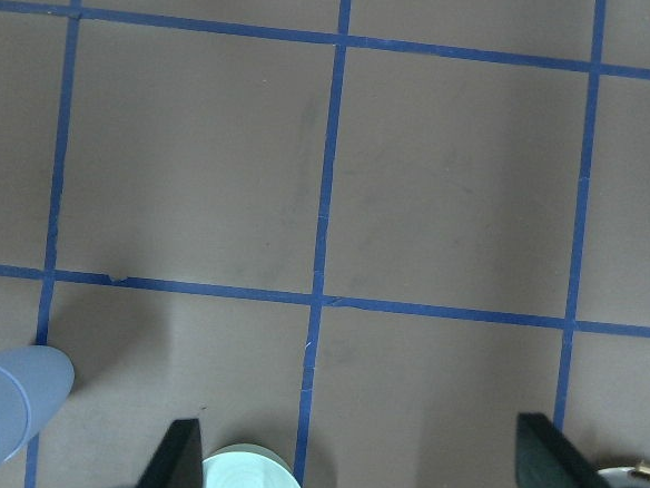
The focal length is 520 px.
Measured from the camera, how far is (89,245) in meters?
0.468

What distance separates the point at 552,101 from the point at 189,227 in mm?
352

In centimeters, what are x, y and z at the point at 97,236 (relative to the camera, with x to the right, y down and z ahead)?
(-20.7, -0.7, 46.8)

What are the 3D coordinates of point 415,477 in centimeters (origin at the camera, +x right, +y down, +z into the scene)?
(8.5, 21.8, 48.6)

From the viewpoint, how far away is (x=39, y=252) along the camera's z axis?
46.7 cm

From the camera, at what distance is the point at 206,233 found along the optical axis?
0.471 metres

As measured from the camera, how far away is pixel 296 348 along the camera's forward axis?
478 mm

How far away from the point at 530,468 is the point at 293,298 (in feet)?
1.147

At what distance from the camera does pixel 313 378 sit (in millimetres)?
479

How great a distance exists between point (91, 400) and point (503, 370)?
1.251 feet

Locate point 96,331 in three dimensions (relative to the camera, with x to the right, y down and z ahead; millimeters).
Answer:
(-209, 80, 471)

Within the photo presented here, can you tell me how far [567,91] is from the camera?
478 millimetres

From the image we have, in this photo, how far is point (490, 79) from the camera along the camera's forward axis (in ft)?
1.558

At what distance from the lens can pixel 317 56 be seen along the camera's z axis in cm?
46.9

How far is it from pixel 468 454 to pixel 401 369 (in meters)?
0.102

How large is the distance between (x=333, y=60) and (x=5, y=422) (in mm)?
387

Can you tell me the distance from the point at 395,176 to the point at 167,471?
0.390 metres

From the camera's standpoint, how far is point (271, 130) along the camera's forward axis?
47.0 cm
